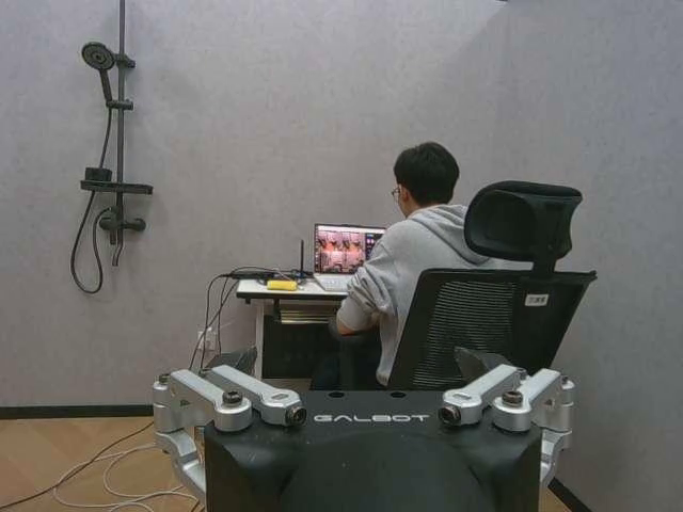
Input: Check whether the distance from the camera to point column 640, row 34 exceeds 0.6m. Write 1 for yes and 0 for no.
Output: 1
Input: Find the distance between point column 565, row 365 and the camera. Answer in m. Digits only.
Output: 1.61
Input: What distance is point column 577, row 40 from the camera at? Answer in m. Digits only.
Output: 1.62
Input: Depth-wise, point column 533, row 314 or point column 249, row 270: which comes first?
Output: point column 533, row 314
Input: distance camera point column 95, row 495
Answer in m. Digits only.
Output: 1.53
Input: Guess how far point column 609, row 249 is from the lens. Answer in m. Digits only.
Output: 1.44
